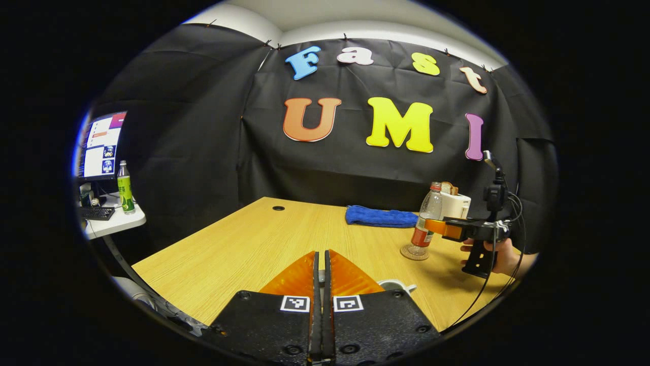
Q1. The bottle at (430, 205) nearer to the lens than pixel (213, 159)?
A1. Yes

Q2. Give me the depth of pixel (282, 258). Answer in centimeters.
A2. 32.0 cm

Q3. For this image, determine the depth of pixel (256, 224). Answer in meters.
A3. 0.479 m

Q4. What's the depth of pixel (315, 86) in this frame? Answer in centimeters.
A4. 77.9 cm

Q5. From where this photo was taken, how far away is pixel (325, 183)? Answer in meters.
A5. 0.786 m

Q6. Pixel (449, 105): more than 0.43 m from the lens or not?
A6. Yes

